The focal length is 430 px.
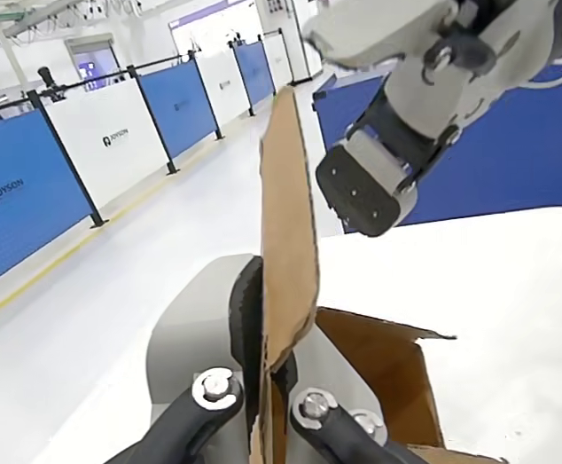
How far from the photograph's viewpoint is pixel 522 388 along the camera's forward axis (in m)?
0.34

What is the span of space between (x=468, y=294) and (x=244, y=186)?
315.9 centimetres

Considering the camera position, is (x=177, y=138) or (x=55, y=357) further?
(x=177, y=138)

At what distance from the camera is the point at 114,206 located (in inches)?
167.97

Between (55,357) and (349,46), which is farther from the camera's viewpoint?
(55,357)

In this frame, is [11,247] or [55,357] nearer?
[55,357]

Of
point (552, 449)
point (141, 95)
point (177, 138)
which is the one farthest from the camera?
point (177, 138)

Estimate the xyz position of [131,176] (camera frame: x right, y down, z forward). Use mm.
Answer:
(-1477, -543, 4247)

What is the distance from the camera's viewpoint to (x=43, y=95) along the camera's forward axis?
3.56 m

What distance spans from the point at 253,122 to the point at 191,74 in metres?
1.21

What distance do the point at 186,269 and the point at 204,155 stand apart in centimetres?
309.4

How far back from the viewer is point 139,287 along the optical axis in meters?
2.32

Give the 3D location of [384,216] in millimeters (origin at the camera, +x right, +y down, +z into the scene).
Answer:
(57, -8, 242)

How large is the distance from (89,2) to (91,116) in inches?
159.35

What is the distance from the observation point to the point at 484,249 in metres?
0.54

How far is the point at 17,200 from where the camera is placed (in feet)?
10.05

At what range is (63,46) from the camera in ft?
22.17

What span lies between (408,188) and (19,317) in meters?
2.79

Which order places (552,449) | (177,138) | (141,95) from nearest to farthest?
(552,449), (141,95), (177,138)

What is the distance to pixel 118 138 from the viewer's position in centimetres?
418.0

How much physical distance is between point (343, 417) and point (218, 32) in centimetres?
809.2

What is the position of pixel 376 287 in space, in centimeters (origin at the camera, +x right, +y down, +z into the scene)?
(12.0, 6.9, 53.4)

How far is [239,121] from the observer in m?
6.67
